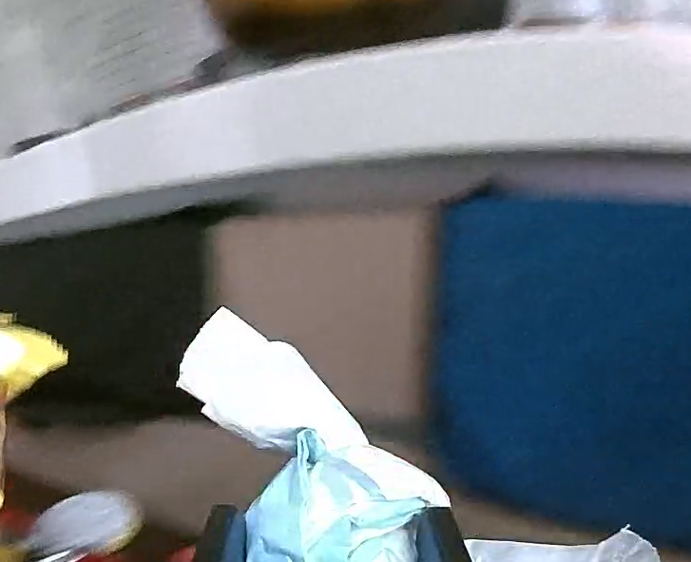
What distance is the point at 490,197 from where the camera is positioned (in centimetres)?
29.9

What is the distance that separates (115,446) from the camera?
1.648ft

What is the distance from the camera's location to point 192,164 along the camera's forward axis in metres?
0.339

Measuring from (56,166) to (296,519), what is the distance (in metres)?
0.377

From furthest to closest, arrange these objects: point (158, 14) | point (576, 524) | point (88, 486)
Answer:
point (158, 14) → point (88, 486) → point (576, 524)

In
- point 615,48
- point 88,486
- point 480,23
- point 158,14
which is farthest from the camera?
point 158,14

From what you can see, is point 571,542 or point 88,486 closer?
point 571,542

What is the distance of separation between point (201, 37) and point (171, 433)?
2.640 ft

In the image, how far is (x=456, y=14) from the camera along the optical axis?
1.823 feet

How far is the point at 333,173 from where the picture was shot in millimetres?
348

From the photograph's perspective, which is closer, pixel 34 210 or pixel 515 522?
pixel 515 522

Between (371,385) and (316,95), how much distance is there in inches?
6.86

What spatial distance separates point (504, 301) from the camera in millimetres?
292

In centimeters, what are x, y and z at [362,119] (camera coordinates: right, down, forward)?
(0.9, -8.1, 28.4)

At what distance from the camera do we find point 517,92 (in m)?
0.247

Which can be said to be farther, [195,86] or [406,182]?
[195,86]

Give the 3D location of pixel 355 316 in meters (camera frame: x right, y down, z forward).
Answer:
(0.006, 0.021, 0.345)

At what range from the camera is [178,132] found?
1.103 ft

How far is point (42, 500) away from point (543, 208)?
56.9 centimetres

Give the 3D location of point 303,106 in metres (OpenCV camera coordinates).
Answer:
(-0.021, -0.091, 0.296)

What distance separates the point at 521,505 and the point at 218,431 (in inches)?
9.23

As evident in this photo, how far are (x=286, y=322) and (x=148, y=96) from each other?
896mm

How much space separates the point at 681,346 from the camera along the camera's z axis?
0.836 ft
